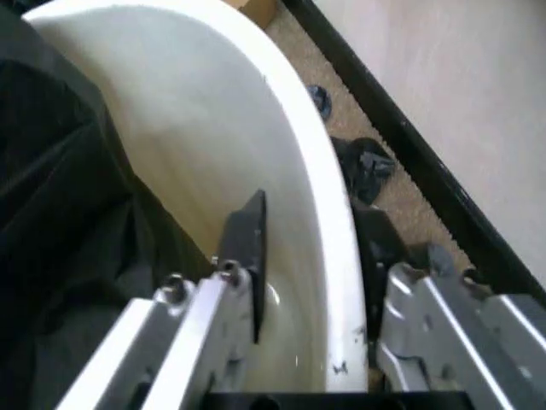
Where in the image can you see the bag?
(60, 196)

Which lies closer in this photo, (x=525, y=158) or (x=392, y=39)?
(x=525, y=158)

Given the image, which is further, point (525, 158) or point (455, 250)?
point (455, 250)

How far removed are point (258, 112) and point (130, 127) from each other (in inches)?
4.18

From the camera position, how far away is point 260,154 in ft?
0.452

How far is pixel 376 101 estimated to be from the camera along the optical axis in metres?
0.375

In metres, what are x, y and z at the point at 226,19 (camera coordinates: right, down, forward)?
(-0.018, -0.059, 0.117)

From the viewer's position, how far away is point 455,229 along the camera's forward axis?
0.324 metres

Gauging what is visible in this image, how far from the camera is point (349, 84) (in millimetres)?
418

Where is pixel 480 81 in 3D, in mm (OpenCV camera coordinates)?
(177, -79, 232)

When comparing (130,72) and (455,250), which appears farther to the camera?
(455,250)

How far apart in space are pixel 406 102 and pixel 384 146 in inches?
2.65

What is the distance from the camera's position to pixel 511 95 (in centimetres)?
21.2

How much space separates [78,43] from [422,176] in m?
0.356

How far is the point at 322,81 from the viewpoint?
44.1cm

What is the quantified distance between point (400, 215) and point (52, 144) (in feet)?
1.157

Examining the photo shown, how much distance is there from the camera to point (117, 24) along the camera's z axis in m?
0.144

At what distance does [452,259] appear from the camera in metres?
0.329
